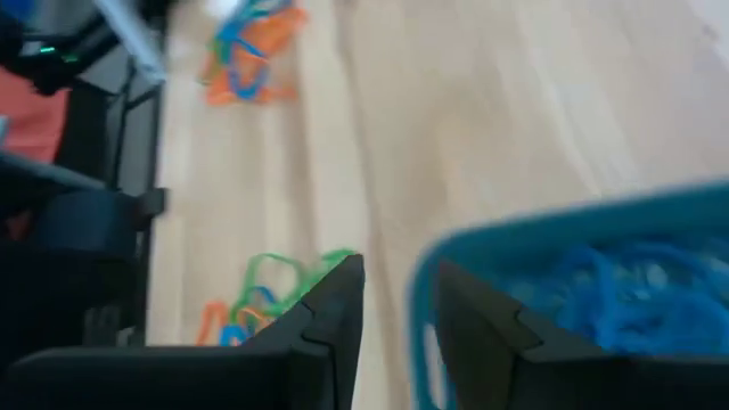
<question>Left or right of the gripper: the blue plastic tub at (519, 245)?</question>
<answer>right</answer>
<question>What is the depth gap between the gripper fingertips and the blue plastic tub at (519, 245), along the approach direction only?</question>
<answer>48 millimeters</answer>
